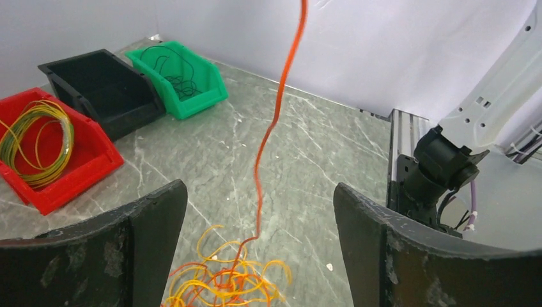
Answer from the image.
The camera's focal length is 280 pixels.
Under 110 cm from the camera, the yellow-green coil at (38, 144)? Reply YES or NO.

YES

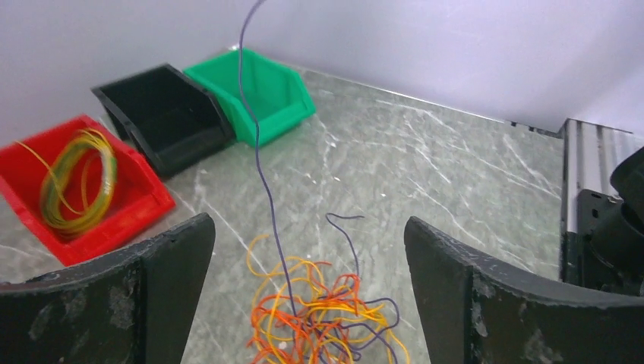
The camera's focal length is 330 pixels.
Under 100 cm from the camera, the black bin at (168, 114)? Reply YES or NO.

YES

